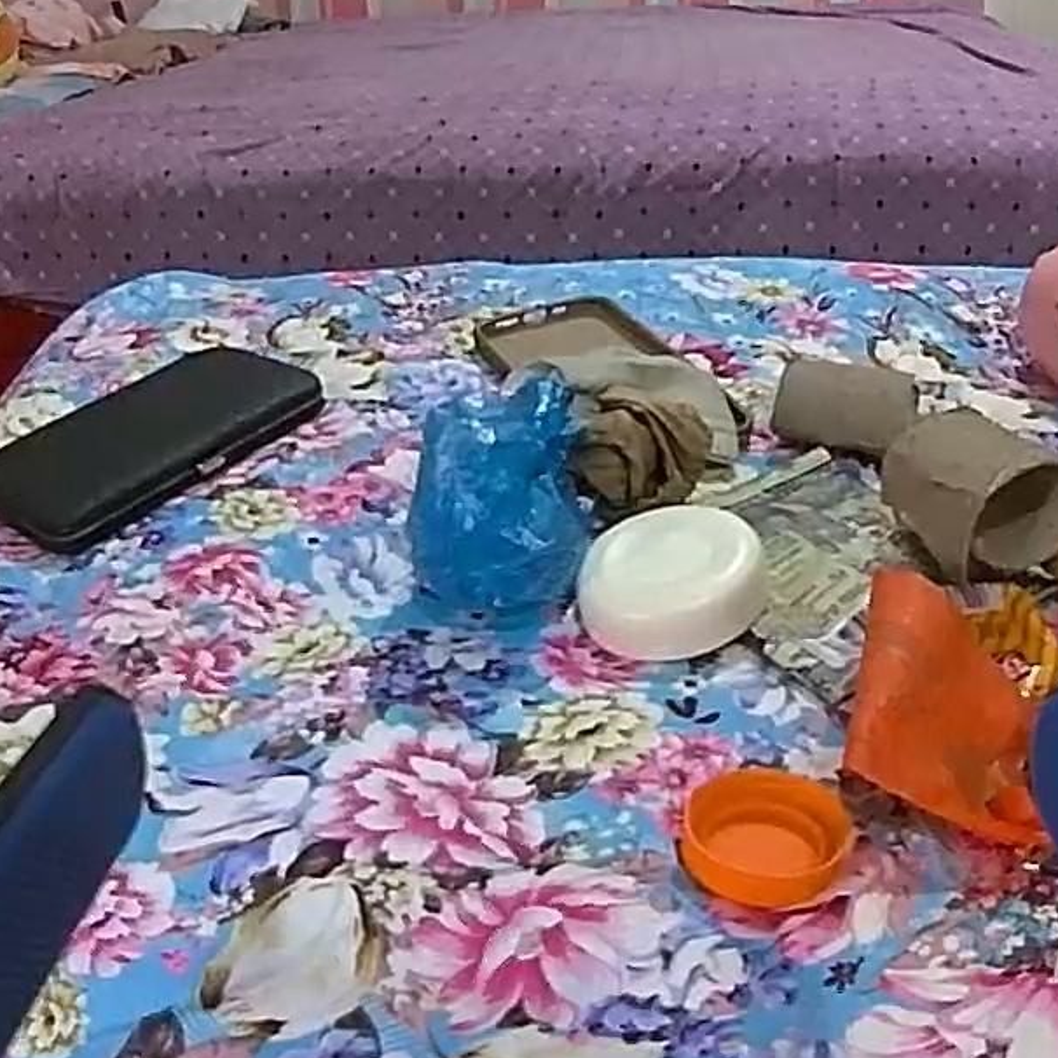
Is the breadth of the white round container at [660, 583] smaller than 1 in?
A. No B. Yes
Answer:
A
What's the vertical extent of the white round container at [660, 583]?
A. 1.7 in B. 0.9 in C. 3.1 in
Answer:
B
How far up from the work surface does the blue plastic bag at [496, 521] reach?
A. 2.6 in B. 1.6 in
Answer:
A
